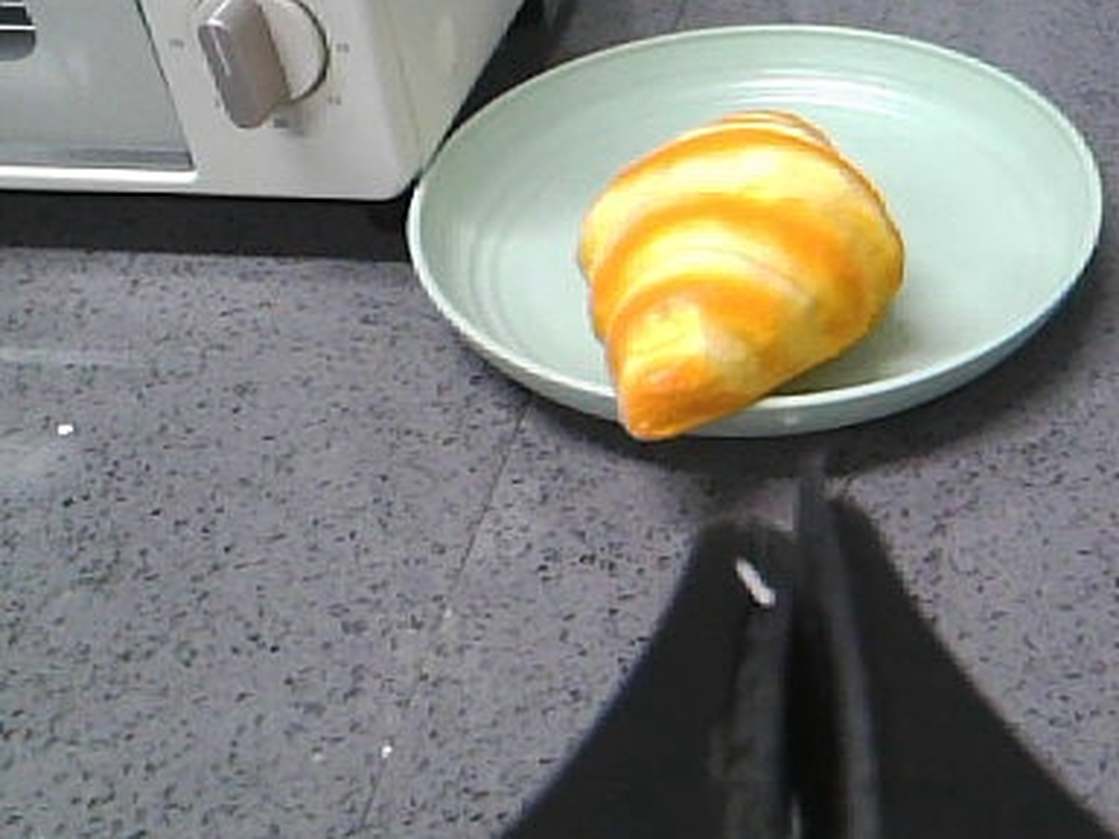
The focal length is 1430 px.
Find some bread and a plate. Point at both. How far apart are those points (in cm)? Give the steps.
Bread: at (741, 254), depth ≈ 32.9 cm
Plate: at (986, 179), depth ≈ 44.0 cm
Offset in the image plane ≈ 7.7 cm
Depth offset = 44.0 - 32.9 = 11.1 cm
Distance = √(offset in the image plane² + depth offset²) = √(7.7² + 11.1²) = 13.5 cm
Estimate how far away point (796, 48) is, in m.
0.48
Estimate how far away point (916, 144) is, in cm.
46.0
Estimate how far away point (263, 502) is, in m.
0.35
